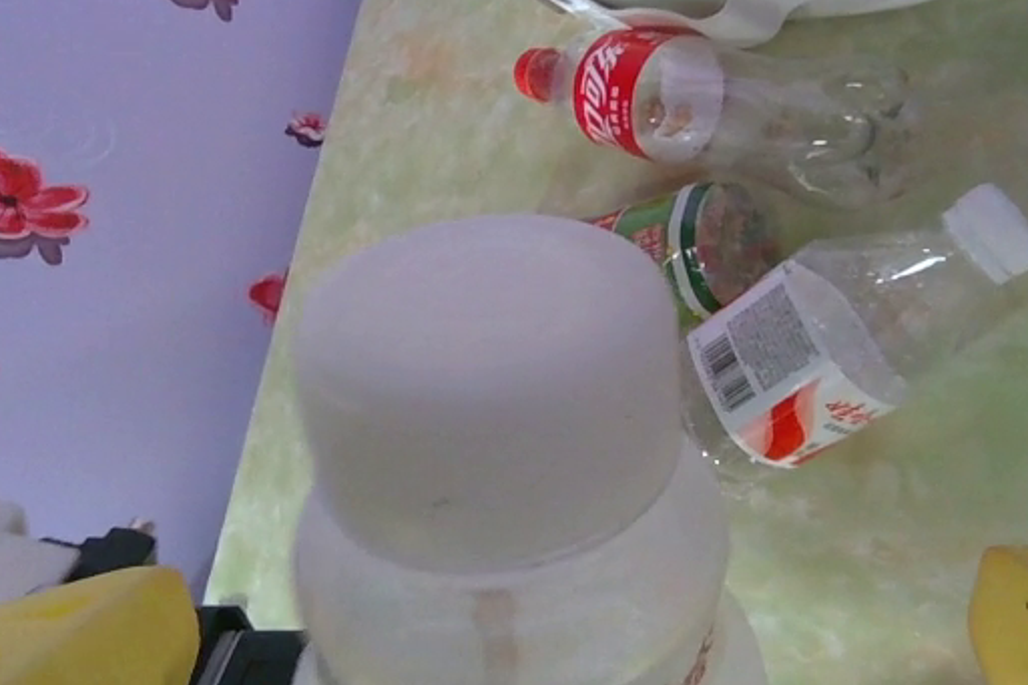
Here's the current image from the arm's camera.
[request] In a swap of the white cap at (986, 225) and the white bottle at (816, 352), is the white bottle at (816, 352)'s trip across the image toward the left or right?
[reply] Right.
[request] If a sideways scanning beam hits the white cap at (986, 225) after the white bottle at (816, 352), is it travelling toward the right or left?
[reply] Right.
